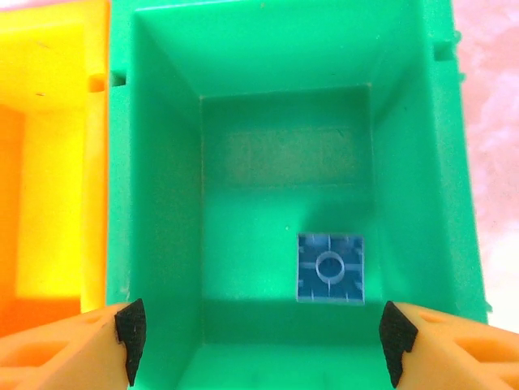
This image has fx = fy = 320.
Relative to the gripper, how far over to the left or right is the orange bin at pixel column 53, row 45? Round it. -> 9cm to the left
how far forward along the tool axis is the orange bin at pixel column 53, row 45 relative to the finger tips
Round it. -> about 8cm
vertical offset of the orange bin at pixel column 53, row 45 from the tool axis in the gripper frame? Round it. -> 7cm up
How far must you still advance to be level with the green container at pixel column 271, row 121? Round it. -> about 11cm
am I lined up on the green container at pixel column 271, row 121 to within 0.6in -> no
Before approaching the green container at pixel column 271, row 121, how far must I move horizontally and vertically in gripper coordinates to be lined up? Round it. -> 1cm to the right and 3cm up
